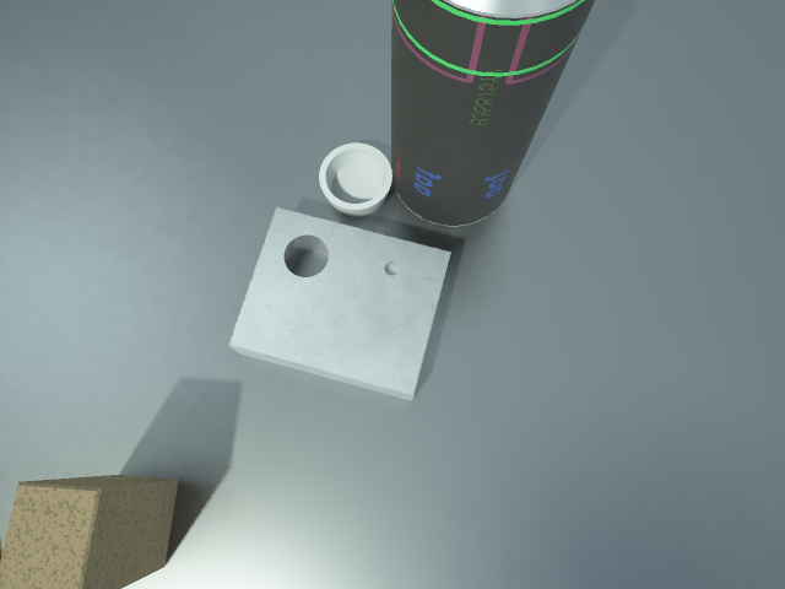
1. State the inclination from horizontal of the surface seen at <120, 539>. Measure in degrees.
roughly 90 deg
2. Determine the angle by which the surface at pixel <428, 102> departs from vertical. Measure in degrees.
roughly 0 deg
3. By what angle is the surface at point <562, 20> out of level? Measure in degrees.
roughly 90 deg
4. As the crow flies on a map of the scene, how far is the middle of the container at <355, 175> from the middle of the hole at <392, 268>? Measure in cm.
roughly 4.6 cm
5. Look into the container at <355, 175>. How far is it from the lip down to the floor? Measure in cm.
roughly 1.0 cm
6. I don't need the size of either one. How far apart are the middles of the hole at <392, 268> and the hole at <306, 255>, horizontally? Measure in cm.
roughly 3.4 cm
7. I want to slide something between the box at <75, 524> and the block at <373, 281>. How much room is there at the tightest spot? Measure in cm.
roughly 5.3 cm
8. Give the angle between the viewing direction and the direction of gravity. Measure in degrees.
roughly 15 deg
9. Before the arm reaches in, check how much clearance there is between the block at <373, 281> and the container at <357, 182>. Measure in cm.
roughly 1.0 cm
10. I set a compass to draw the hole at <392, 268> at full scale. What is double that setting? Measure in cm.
roughly 0.6 cm
